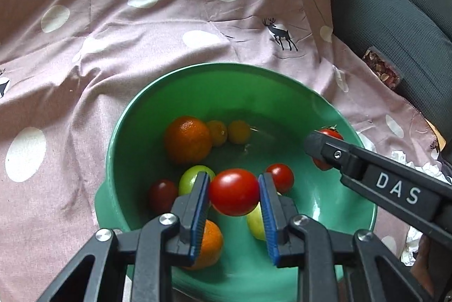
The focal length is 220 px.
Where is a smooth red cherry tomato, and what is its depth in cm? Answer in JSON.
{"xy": [283, 178], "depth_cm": 19.5}
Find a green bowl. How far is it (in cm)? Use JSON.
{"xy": [280, 108], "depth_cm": 23.1}
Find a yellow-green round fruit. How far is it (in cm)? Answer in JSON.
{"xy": [254, 219], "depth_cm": 16.0}
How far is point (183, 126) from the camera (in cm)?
18.1
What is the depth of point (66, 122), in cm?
18.5
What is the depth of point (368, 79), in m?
0.48
